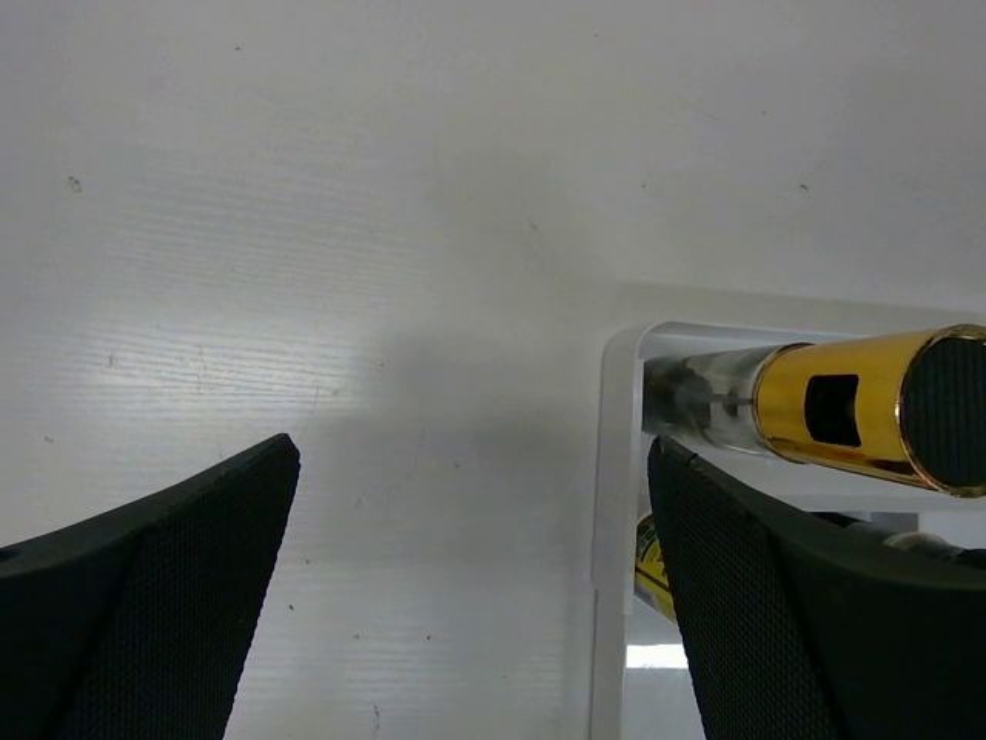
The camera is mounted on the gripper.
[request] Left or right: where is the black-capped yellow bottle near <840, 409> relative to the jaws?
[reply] right
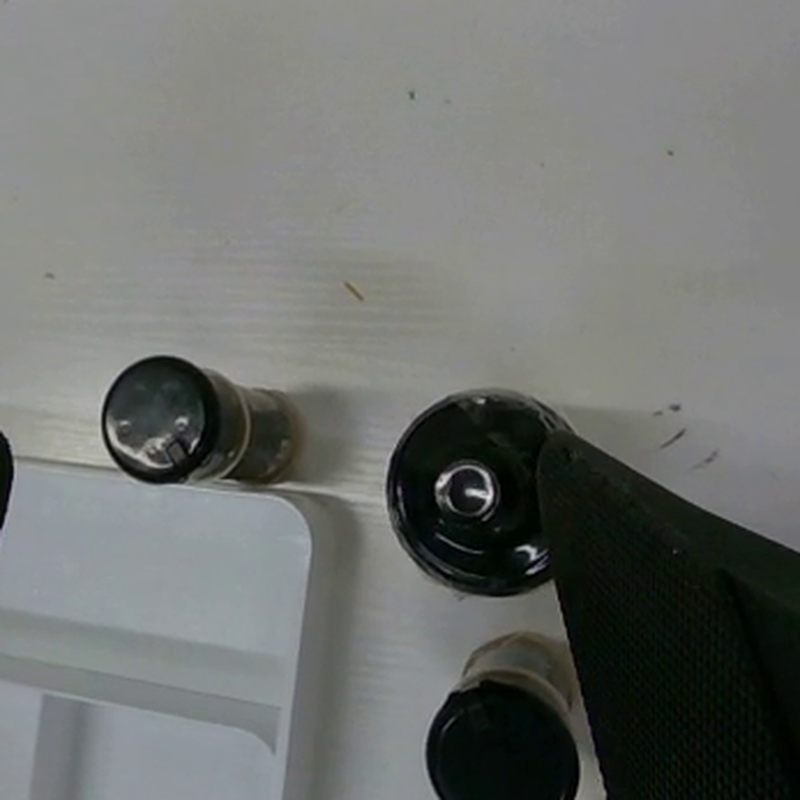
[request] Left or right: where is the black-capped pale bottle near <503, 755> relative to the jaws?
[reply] right
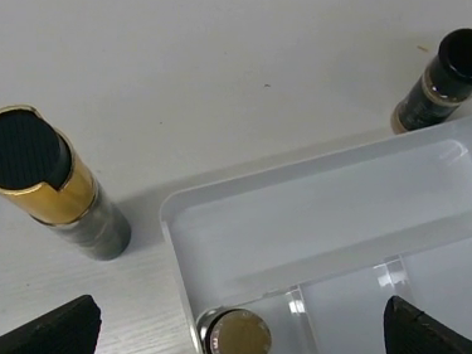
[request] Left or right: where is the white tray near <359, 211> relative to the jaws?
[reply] right
